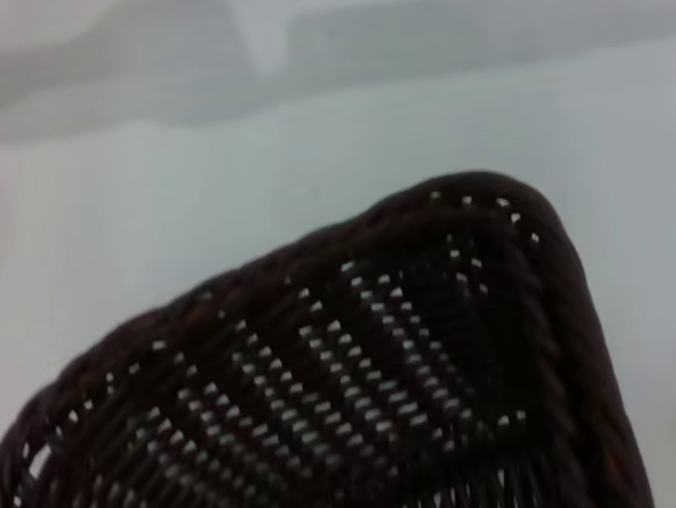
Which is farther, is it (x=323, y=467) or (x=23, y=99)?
(x=23, y=99)

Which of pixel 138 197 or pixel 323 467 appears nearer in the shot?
pixel 323 467

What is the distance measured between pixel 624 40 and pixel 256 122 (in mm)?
214

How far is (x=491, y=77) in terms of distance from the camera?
0.507 metres

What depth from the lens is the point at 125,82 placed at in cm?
47.4

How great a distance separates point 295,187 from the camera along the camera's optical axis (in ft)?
1.471

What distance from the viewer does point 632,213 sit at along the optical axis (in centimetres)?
46.2

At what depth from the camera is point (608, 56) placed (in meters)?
0.527

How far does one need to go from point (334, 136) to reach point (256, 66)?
5.8 cm

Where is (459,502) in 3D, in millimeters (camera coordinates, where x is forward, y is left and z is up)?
(345, -42, -86)

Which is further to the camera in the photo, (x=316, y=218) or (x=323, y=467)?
(x=316, y=218)

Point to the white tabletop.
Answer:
[189, 233]

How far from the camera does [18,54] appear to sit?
0.476m

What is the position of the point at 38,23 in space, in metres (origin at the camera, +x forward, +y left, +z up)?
(0.491, 0.145, 0.112)

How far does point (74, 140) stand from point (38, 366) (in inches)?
4.51

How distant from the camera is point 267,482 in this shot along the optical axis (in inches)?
13.99

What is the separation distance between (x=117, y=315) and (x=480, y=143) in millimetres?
191

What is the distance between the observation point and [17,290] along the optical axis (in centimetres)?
40.1
